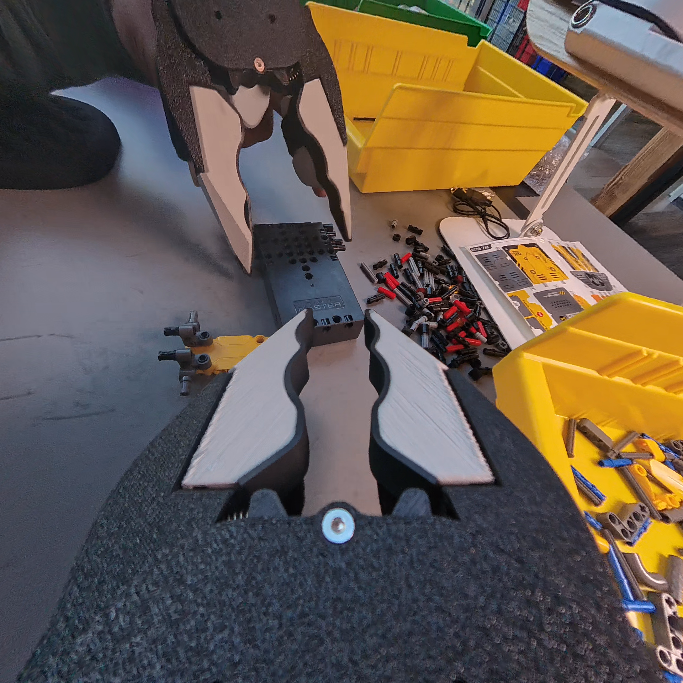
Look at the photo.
Which of point column 453, row 412 and point column 70, row 230 is at the greater distance from the camera?
Options: point column 453, row 412 | point column 70, row 230
Answer: point column 70, row 230
depth of point column 134, row 446
Options: 8.1 cm | 14.9 cm | 2.4 cm | 4.4 cm
Answer: 14.9 cm
Which of these two is further from the camera: point column 151, row 474, point column 334, row 316?
Options: point column 151, row 474 | point column 334, row 316
Answer: point column 334, row 316
What's the range from the camera to point column 289, row 251?
Options: 30.8 cm | 21.5 cm
Answer: 21.5 cm
Along the viewing direction, how far away is point column 679, row 104?
Options: 4.6 cm | 8.4 cm | 2.5 cm | 15.5 cm
Answer: 15.5 cm
What is the direct line distance between point column 151, row 474 and point column 70, row 230?
Options: 85.7 cm | 24.5 cm | 160.1 cm | 45.8 cm
Answer: 24.5 cm
How far from point column 289, row 251 is point column 134, row 446?
Options: 15.5 cm | 6.0 cm | 9.7 cm | 24.8 cm
Answer: 15.5 cm
How far is it from point column 453, row 412 over to point column 679, row 104?
Options: 22.5 cm | 11.1 cm | 45.5 cm | 5.5 cm
Answer: 22.5 cm
